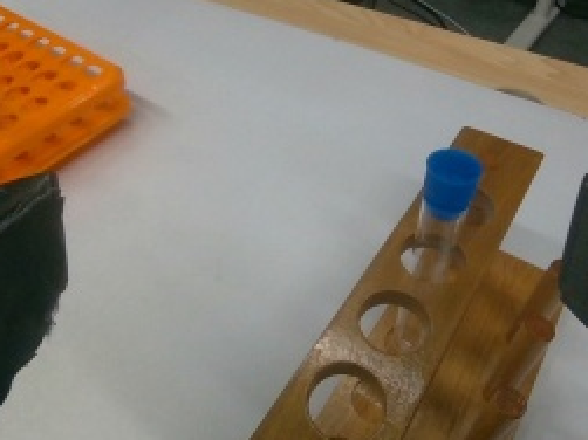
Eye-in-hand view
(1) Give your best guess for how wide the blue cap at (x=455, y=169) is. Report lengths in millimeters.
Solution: 14 millimeters.
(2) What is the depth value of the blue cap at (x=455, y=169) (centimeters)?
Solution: 15.5 centimeters.
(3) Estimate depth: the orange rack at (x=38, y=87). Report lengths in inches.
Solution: 13.6 inches.
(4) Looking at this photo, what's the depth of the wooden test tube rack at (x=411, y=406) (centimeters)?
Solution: 14.5 centimeters.
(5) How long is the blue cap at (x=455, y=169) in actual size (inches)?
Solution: 0.9 inches.
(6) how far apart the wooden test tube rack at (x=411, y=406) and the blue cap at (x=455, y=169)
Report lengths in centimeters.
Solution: 7.0 centimeters.
